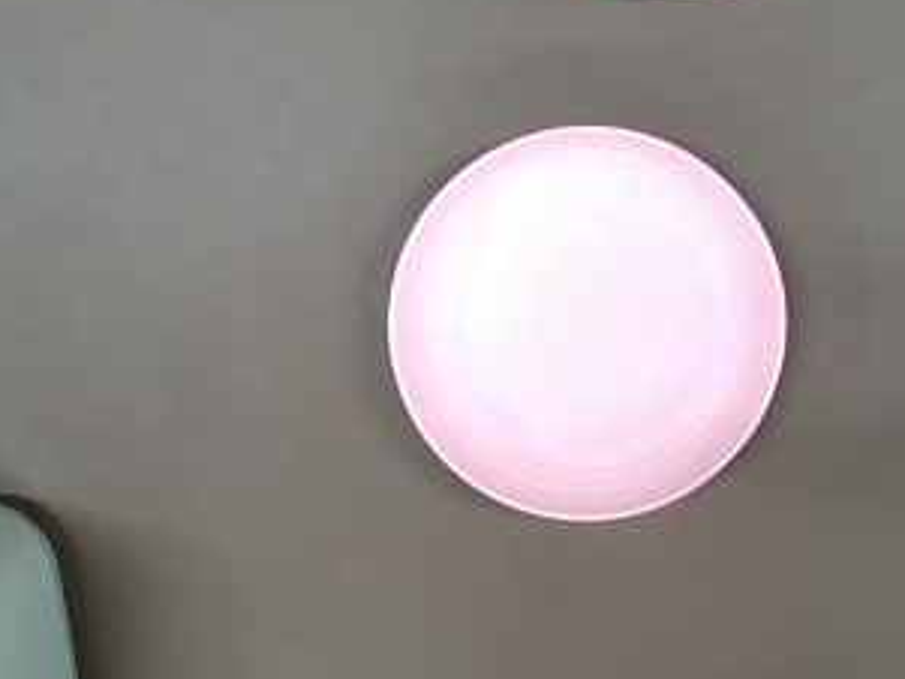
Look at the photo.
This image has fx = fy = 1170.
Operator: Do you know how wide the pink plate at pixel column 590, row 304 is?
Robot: 20.1 cm.
